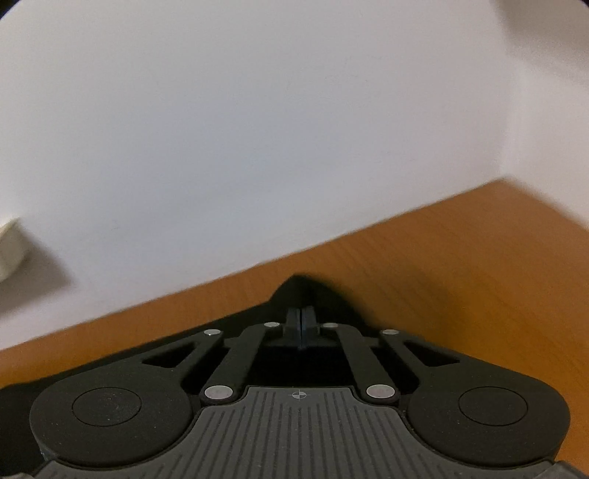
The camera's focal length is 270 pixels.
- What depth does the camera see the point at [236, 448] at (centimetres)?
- 4.2 cm
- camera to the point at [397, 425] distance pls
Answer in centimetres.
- 4.8 cm
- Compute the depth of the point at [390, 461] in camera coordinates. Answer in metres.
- 0.039 m
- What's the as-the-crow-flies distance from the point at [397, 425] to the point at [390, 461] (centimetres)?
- 1.1 cm
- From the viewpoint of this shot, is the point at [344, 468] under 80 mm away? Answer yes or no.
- yes
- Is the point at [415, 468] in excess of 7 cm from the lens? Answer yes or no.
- no
